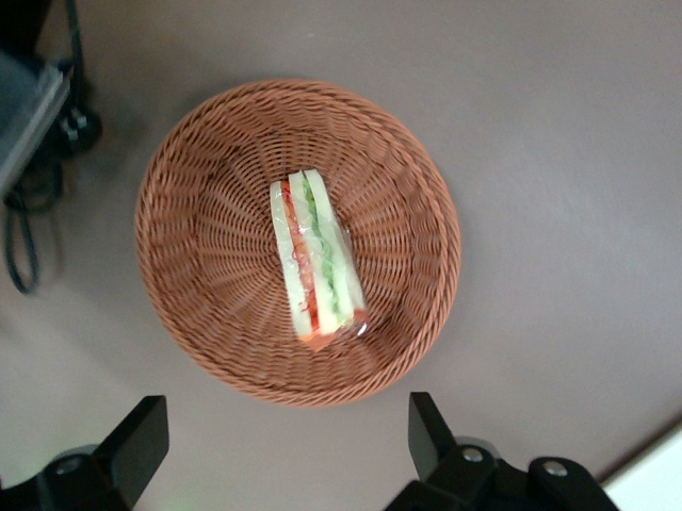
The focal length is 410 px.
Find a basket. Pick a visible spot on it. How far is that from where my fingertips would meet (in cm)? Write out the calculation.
Where the fingertips would meet: pixel (313, 393), depth ≈ 16.3 cm
Basket: pixel (192, 277), depth ≈ 42.4 cm
Forward = object depth − fingertip depth = 42.4 − 16.3 = 26.1 cm
Right of the fingertips ≈ -14.4 cm
Down from the fingertips ≈ -3.6 cm
Straight-line distance = √(forward² + right² + down²) = √(26.1² + (-14.4)² + (-3.6)²) = 30.0 cm
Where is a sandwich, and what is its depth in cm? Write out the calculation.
Position in the image: (317, 261)
Opposite edges: (282, 267), (350, 250)
Apparent size = √((350 − 282)² + (267 − 250)²) = 70 px
Actual size ≈ 5.6 cm
Depth = focal length × actual size ÷ apparent size = 410 × 5.6 ÷ 70 = 32.8 cm
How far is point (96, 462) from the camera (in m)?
0.105
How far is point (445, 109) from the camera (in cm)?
36.1
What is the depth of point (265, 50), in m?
0.372
